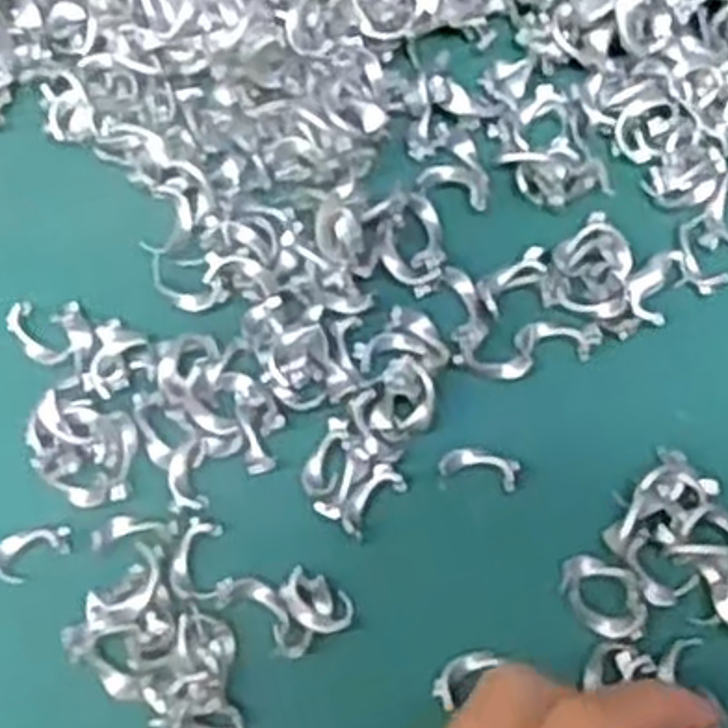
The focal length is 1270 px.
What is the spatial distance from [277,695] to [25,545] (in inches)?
2.69

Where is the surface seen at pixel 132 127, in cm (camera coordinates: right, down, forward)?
(-5.8, -5.9, 31.8)

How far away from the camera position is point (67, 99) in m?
0.32

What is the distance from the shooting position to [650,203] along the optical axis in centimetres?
31.4

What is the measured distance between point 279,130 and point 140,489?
0.09 meters

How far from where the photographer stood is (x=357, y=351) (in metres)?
0.31

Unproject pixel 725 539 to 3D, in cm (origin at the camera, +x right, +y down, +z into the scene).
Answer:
(8.5, 4.1, 29.8)

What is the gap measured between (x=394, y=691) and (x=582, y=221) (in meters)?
0.12

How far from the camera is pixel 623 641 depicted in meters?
0.29

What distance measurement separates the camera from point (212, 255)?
1.014 ft

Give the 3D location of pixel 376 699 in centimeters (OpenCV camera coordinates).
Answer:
(0.3, 7.8, 29.8)

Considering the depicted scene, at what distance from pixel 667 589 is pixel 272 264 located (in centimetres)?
12.2

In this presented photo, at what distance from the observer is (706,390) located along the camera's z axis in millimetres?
307

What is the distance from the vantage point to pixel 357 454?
30.4 centimetres

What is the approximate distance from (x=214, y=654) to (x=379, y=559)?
4.3 centimetres

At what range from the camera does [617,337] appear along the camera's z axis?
0.31 meters

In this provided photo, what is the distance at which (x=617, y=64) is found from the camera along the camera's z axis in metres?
0.32
